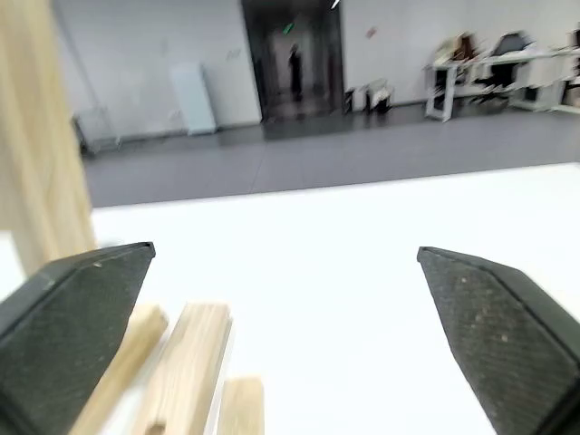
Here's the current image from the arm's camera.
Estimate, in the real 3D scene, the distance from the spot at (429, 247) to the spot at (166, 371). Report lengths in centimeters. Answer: Looks like 18 centimeters.
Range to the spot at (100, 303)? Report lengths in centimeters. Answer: Estimated at 7 centimeters.
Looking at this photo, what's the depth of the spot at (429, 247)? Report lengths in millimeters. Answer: 90 millimeters from the camera.
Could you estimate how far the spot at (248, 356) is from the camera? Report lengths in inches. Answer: Approximately 8 inches.
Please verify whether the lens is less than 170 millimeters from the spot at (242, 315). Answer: No
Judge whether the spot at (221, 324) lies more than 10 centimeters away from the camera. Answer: Yes
